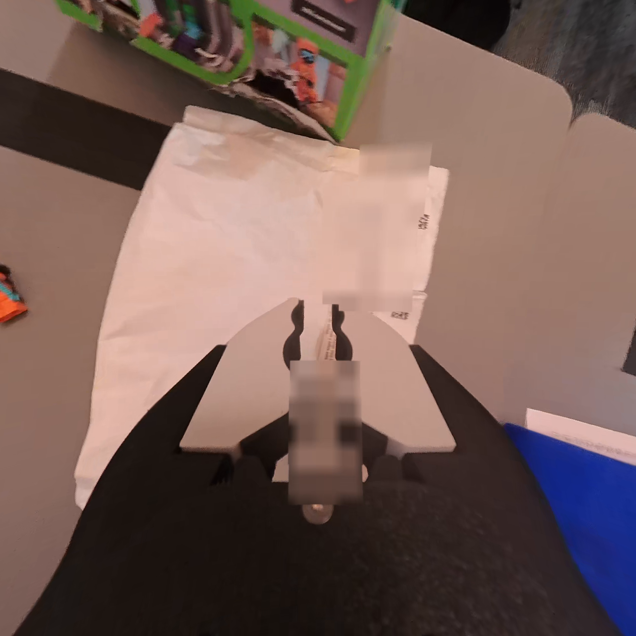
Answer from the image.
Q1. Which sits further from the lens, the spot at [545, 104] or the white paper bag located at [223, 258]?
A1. the spot at [545, 104]

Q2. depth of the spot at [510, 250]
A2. 205 mm

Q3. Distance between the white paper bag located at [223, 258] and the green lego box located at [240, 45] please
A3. 113 mm

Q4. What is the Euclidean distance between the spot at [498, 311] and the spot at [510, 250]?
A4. 48 mm

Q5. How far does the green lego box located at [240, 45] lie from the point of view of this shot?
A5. 142 mm

